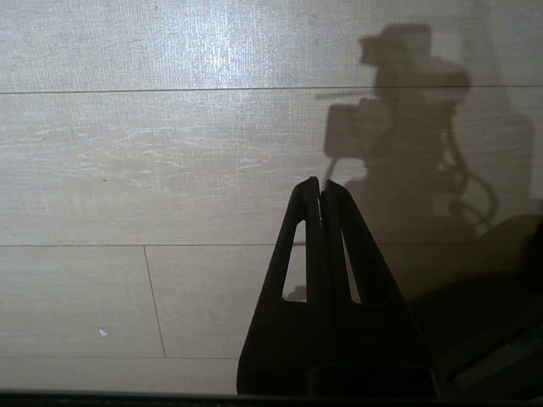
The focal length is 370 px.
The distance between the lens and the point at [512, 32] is 37.2 cm.
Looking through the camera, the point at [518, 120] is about 40.4 cm away.
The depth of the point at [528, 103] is 39.7 cm.
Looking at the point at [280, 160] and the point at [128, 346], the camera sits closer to the point at [280, 160].
